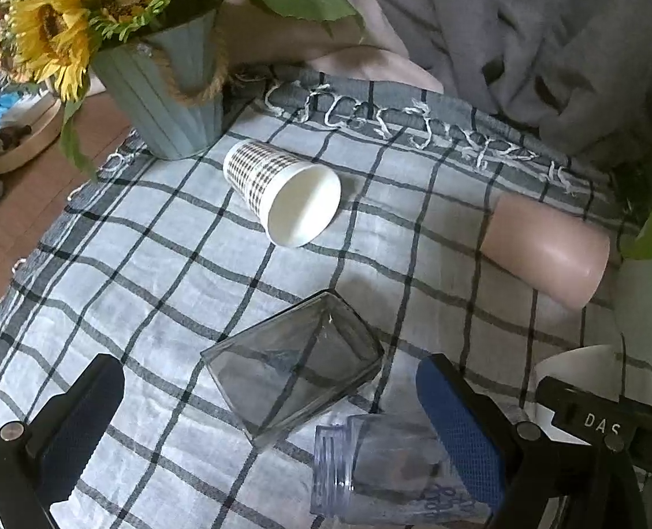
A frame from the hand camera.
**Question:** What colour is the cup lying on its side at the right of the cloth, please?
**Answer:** It is a dusty pink colour.

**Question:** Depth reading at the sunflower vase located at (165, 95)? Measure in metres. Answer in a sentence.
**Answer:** The camera is 0.276 metres from the sunflower vase located at (165, 95).

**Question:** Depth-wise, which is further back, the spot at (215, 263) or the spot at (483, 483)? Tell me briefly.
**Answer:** The spot at (215, 263).

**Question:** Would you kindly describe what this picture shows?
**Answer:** Several cups and clear containers lie on a checked cloth with a fringed edge, near a bucket of flowers, with dark gripper fingers at the bottom of the view.

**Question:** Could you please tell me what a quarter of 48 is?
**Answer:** Twelve

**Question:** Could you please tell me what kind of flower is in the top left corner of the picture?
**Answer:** It is a sunflower.

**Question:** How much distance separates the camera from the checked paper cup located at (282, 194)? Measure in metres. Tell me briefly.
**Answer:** Depth: 0.251 metres.

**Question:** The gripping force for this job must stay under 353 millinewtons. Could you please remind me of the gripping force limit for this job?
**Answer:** 353 millinewtons

